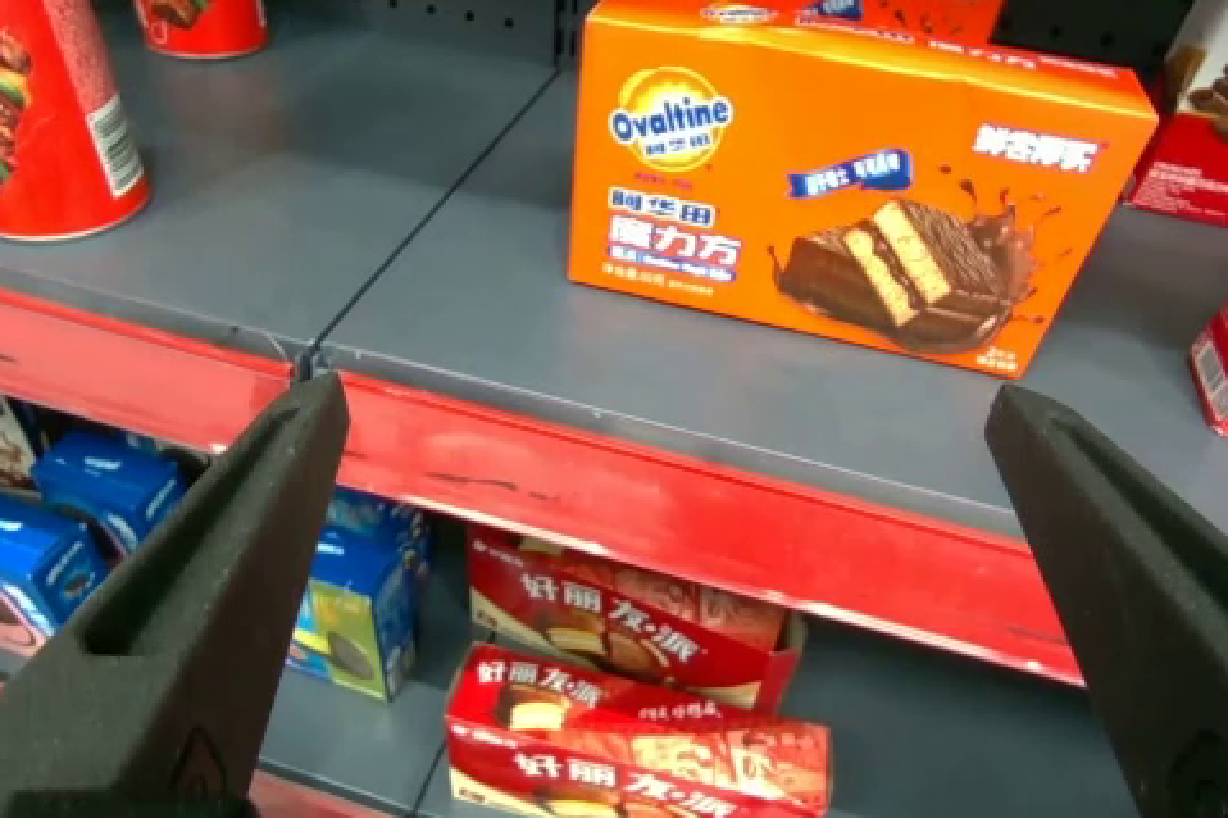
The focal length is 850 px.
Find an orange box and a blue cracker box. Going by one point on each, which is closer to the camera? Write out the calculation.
Orange box: at (849, 178), depth: about 28.5 cm
Blue cracker box: at (16, 555), depth: about 55.6 cm
Comparison: 28.5 < 55.6
Closer to the camera: orange box
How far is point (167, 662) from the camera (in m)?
0.078
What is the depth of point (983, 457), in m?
0.293
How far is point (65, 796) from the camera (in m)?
0.065
